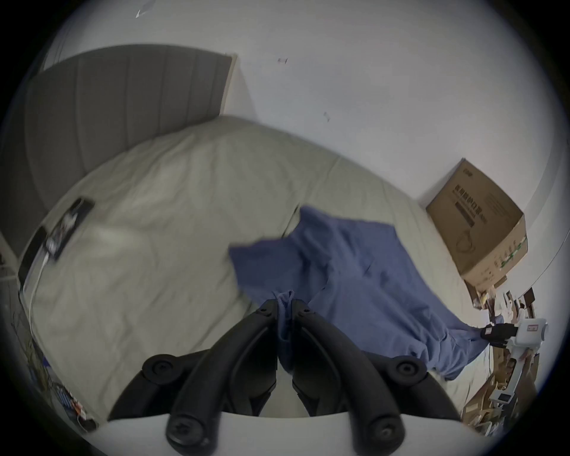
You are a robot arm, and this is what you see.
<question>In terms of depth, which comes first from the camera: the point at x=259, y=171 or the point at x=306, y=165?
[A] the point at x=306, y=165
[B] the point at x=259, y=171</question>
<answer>B</answer>
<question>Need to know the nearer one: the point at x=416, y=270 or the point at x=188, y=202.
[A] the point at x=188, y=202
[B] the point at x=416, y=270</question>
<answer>A</answer>
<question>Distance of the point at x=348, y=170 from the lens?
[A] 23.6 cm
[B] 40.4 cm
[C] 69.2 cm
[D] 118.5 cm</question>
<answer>C</answer>
